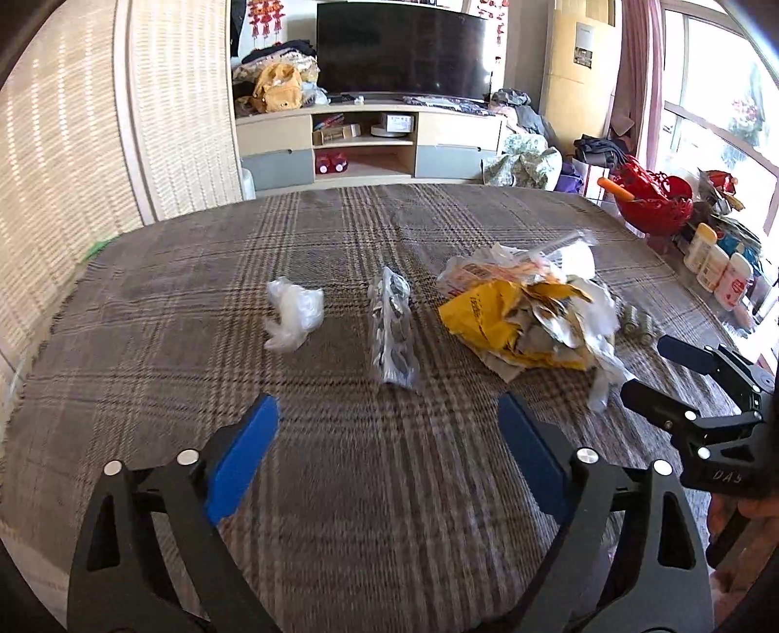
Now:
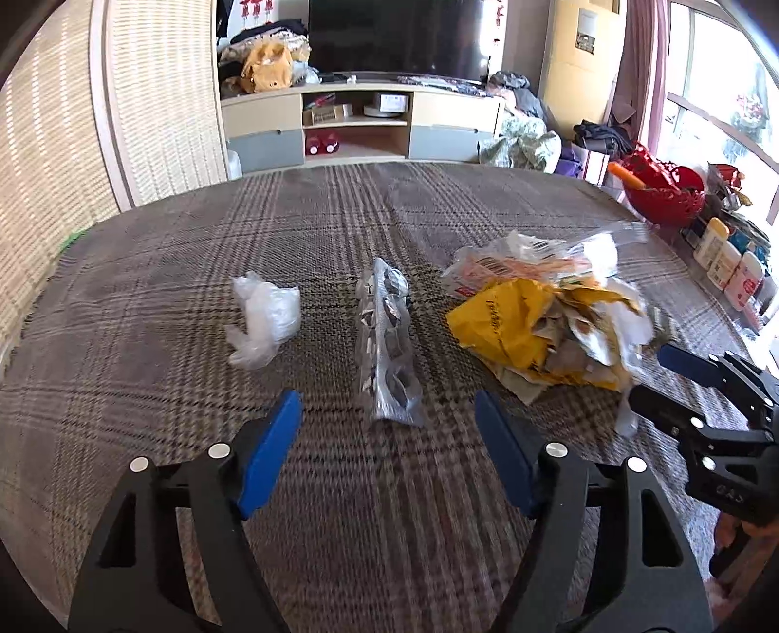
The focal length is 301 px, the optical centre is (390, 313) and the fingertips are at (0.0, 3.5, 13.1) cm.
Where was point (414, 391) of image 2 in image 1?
[413, 366]
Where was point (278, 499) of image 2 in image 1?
[303, 452]
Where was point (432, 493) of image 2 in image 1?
[427, 446]
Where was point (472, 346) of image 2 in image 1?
[459, 333]
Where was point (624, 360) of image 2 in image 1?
[591, 345]
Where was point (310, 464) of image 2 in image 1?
[330, 424]
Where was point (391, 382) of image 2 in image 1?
[396, 358]
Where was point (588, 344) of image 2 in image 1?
[551, 328]
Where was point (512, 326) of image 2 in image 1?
[490, 316]
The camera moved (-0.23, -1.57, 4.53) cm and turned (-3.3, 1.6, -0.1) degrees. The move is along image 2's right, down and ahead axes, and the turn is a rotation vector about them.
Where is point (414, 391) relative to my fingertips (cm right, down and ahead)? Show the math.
Same point in image 1: (413, 366)
Lens distortion: small
With the camera's turn undone = (413, 366) rotated by (3.3, -1.6, 0.1) degrees = (404, 348)
Disparity in y = 348 - 391 = -43 px
Pixels from centre = 348 - 313 = 35 px
Depth = (focal length * move down - pixels from centre * move ahead) / disparity = (301 * (-1.57) - 35 * 4.53) / (-43) = (-472.57 - 158.55) / (-43) = -631.12 / (-43) = 14.7 cm
Right of the camera = (x - centre x) * depth / focal length = (414 - 390) * 14.7 / 301 = 1.2 cm
Down from the camera = (y - centre y) * depth / focal length = (391 - 313) * 14.7 / 301 = 3.8 cm
From the fingertips = (right, down, depth) - fingertips = (1.2, 3.8, 14.7) - (0.0, 3.5, 13.1) = (1.2, 0.3, 1.6) cm
If I closed now, would that point be between the fingertips? maybe
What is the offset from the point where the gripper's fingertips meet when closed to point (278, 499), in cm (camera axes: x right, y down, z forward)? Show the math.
Same point in image 1: (303, 452)
Lens distortion: too large to triangulate
Estimated depth ≈ 11.2 cm
Right of the camera ≈ -5.2 cm
Down from the camera ≈ 8.6 cm
From the fingertips = (right, down, depth) - fingertips = (-5.2, 8.6, 11.2) - (0.0, 3.5, 13.1) = (-5.2, 5.1, -1.9) cm
If I closed now, would that point be between the fingertips? no
